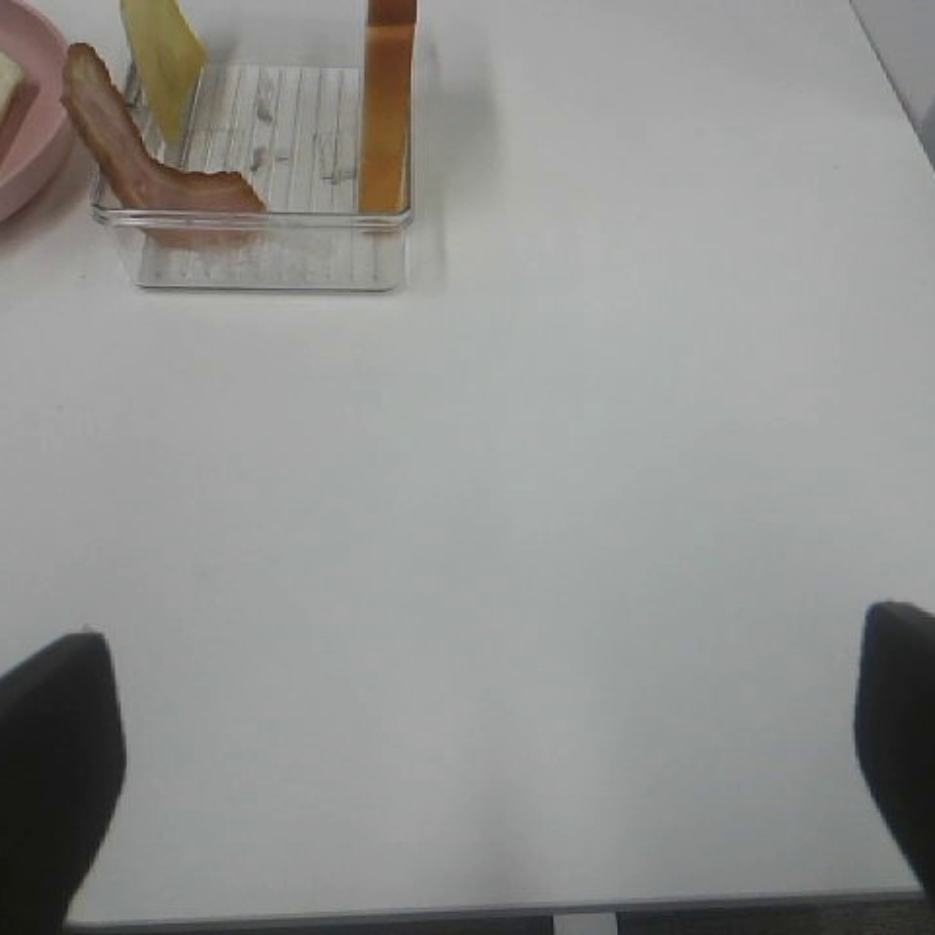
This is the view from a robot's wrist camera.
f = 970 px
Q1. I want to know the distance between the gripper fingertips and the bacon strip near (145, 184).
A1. 37.1 cm

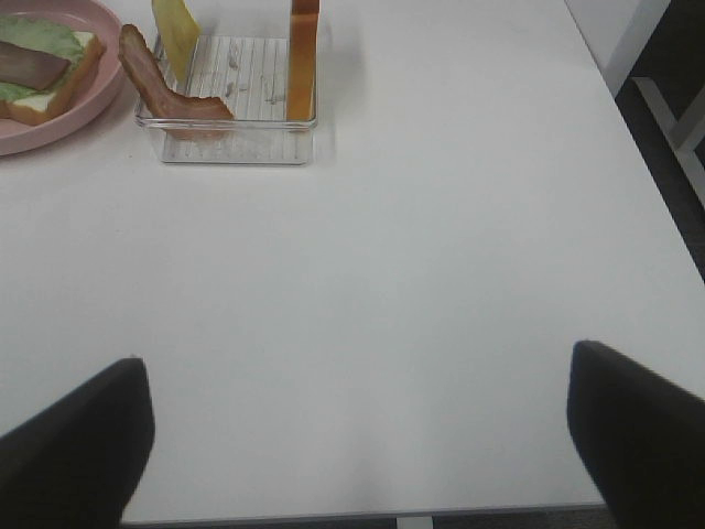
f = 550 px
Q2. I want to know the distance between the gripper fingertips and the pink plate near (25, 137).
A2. 39.9 cm

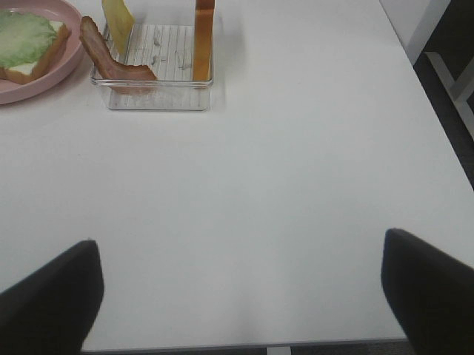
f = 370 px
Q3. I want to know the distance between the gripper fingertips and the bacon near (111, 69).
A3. 37.0 cm

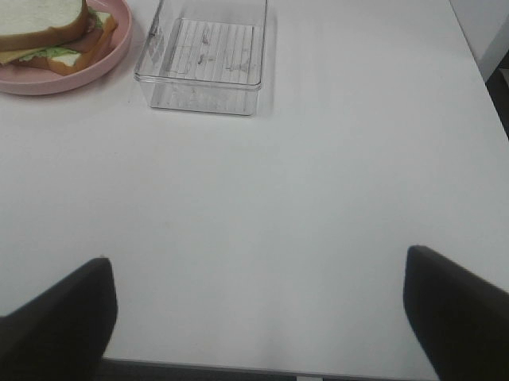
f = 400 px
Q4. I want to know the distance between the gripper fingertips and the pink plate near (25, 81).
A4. 44.1 cm

